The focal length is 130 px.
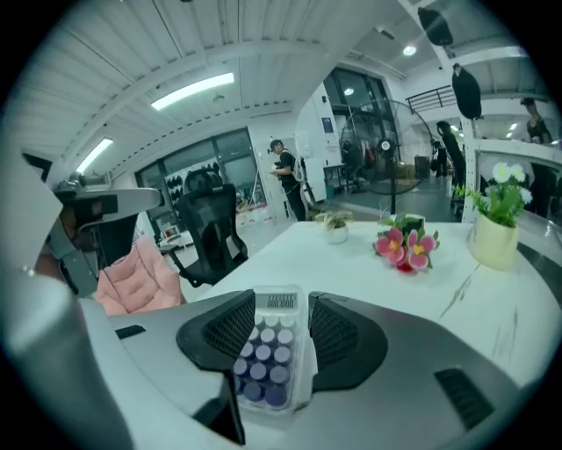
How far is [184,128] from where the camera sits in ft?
7.55

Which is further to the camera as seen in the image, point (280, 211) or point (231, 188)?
point (280, 211)

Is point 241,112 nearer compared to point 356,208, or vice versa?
point 356,208

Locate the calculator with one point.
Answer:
(270, 352)

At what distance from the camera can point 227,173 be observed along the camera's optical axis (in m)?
3.23

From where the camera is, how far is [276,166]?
2.26m

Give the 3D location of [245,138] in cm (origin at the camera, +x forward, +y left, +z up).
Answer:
(306.3, 98.2, 234.1)

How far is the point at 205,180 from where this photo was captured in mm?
749

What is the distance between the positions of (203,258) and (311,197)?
1.84m

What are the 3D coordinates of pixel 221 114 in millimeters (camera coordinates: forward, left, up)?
(2426, 1443, 2662)

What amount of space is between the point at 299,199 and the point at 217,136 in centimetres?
282.2

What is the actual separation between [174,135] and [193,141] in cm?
51.7

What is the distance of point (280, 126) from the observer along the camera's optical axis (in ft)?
9.46

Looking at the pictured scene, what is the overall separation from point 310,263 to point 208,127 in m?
3.75

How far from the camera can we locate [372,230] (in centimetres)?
32.9

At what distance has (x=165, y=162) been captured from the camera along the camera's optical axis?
105.15 inches

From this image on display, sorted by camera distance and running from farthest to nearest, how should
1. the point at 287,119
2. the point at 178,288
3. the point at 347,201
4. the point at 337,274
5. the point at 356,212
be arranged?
the point at 287,119 → the point at 347,201 → the point at 356,212 → the point at 178,288 → the point at 337,274

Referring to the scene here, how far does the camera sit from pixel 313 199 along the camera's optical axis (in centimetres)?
220.5
